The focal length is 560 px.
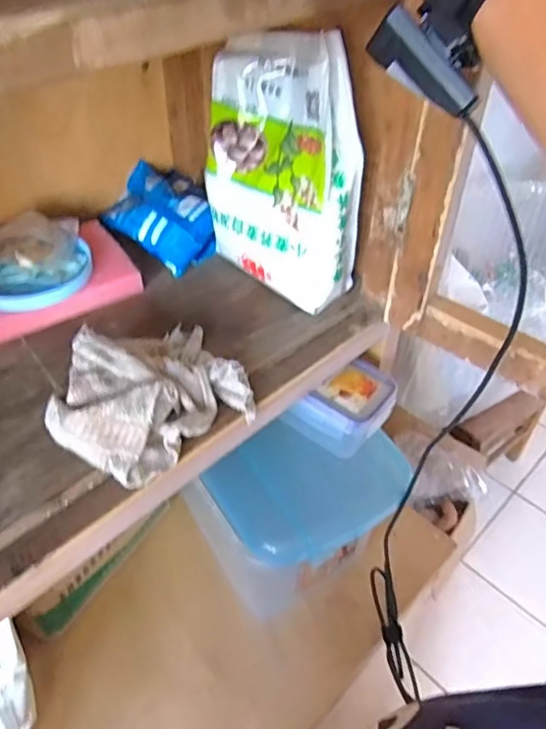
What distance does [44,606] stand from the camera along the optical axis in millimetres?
592

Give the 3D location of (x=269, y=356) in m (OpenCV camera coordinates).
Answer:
(-0.003, -0.008, 0.530)

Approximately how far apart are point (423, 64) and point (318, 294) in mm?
273

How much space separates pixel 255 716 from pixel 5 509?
0.351 m

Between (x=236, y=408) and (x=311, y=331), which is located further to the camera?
(x=311, y=331)

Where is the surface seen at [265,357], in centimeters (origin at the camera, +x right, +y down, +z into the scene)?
(-0.7, -0.7, 52.9)

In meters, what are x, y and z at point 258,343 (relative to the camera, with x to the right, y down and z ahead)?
(-0.014, -0.021, 0.548)

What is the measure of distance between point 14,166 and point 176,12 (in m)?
0.382

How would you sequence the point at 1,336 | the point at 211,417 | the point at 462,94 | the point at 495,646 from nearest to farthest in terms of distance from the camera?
the point at 462,94
the point at 211,417
the point at 1,336
the point at 495,646

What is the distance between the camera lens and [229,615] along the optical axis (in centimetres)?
64.0

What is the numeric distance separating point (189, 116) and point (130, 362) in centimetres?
36.5

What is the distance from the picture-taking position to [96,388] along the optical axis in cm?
44.9

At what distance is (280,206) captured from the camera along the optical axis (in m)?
0.543

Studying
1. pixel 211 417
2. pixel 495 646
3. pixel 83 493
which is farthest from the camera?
pixel 495 646

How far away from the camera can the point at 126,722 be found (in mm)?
575

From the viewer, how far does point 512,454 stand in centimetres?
163.3

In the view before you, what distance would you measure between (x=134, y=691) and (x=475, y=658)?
993mm

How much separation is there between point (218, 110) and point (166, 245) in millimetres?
155

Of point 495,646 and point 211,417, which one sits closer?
point 211,417

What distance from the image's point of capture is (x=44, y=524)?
40.2 cm

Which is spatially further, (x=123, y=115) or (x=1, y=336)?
(x=123, y=115)

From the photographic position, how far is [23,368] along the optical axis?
0.514 meters

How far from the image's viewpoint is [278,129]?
0.541 m
